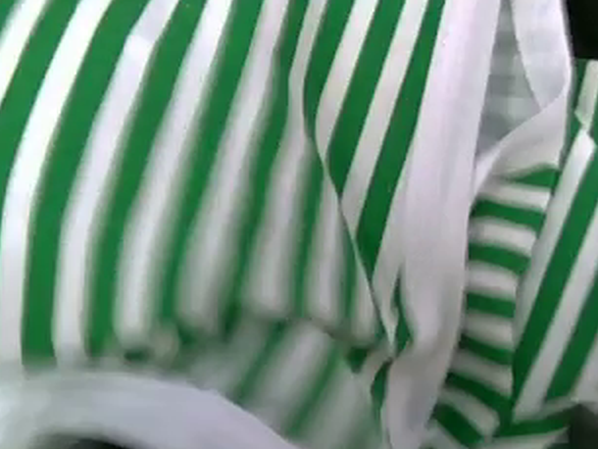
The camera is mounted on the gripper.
<question>How far off is pixel x=85, y=116 from whoever took this picture?</question>
<answer>About 125 mm</answer>
<question>What is the depth value of pixel x=265, y=261?</question>
<answer>About 122 mm</answer>
<question>For this image, is pixel x=134, y=142 less than 93 mm away from the camera? (yes/no)</question>
<answer>No</answer>
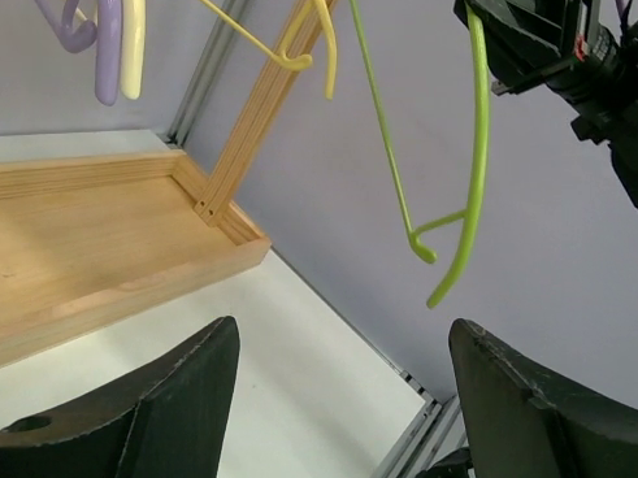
<question>How far off is pixel x=628, y=287 from whoever took this picture?</question>
<answer>About 687 mm</answer>
<question>What is the depth value of pixel x=341, y=240?</question>
<answer>About 902 mm</answer>
<question>For this image, is pixel x=11, y=444 less than 43 mm away from the camera? (yes/no)</question>
<answer>No</answer>
